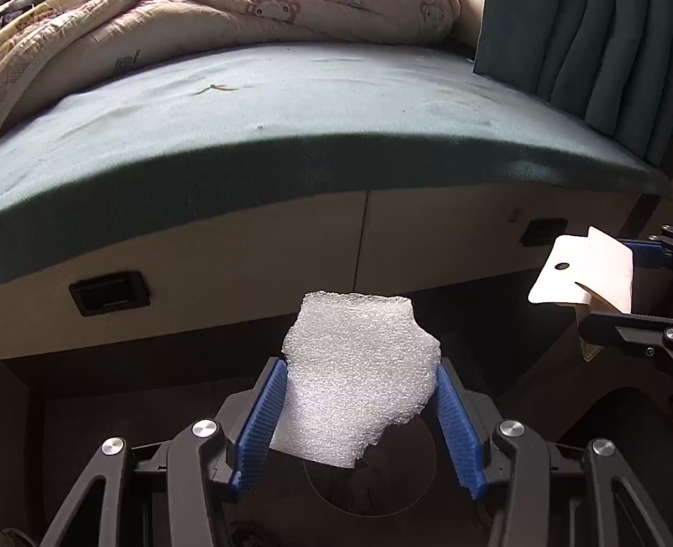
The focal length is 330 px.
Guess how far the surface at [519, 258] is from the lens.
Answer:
about 13.9 inches
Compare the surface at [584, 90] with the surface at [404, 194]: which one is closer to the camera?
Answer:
the surface at [404, 194]
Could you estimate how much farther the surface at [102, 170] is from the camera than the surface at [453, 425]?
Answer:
about 2.3 inches
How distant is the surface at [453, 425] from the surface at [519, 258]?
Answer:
about 13.1 inches
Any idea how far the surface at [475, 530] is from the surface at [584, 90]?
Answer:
about 38.5 inches
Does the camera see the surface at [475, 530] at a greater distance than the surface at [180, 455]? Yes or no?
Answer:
yes
